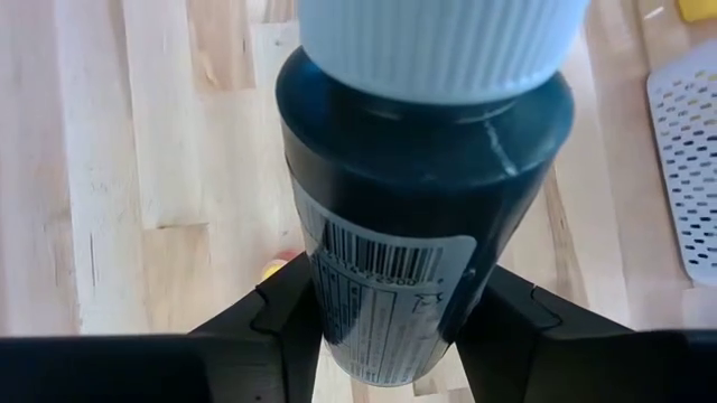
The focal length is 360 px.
**Question:** Can you measure the point at 623,110 to the point at 468,302? (Unit: mm) Leave out the unit.
**Answer:** 305

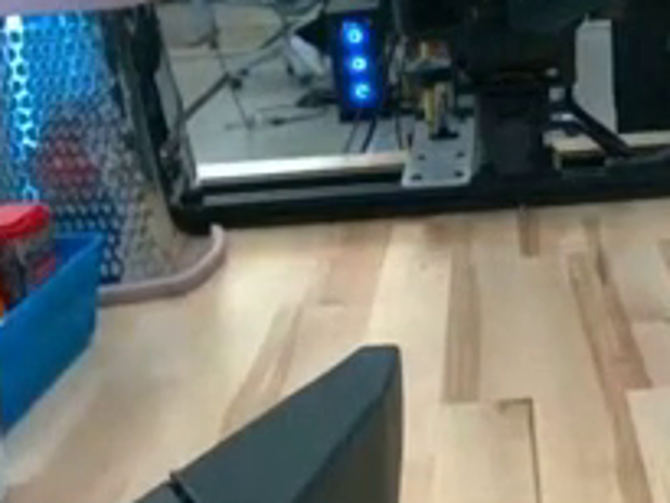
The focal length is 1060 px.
**Question:** Can you measure the point at 256,11 to the point at 63,351? (Unit: mm) Leave out the unit.
**Answer:** 3413

